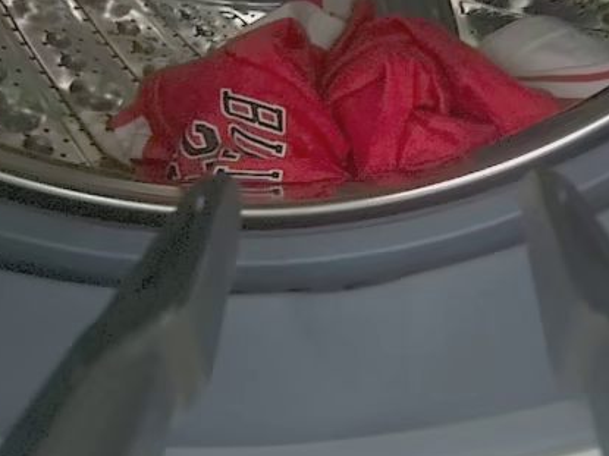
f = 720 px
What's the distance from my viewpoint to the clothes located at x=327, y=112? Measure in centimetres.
26.6 centimetres.

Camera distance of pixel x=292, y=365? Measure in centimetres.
About 19.6 centimetres from the camera.

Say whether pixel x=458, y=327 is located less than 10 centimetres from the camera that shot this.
Nope.

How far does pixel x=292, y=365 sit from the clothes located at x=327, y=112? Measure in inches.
4.2 inches

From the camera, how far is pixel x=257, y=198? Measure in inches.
Estimated at 9.8 inches.

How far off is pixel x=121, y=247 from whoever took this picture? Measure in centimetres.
Roughly 22.5 centimetres.

